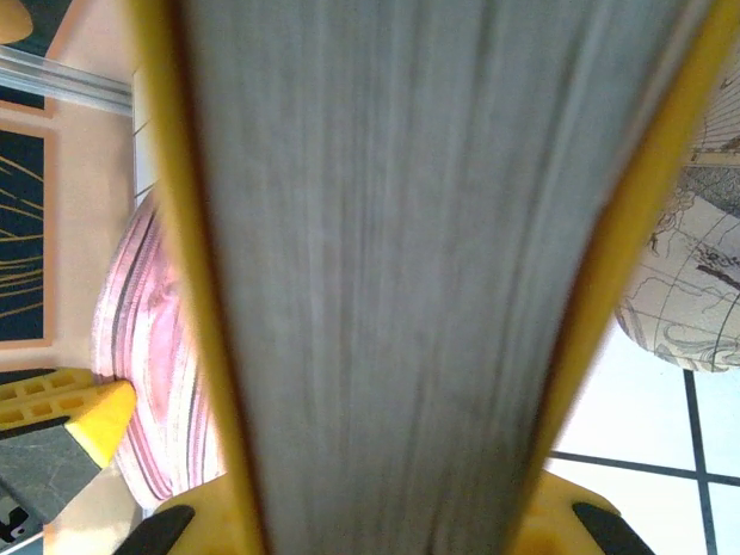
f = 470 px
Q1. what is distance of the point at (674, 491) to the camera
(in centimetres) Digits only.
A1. 22.0

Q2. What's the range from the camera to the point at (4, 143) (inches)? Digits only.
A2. 26.8

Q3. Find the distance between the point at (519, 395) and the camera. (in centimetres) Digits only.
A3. 5.4

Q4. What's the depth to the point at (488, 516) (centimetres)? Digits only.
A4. 5.7

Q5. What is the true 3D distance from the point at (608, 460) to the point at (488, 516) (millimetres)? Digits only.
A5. 223

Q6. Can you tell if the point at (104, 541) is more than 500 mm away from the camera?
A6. Yes.

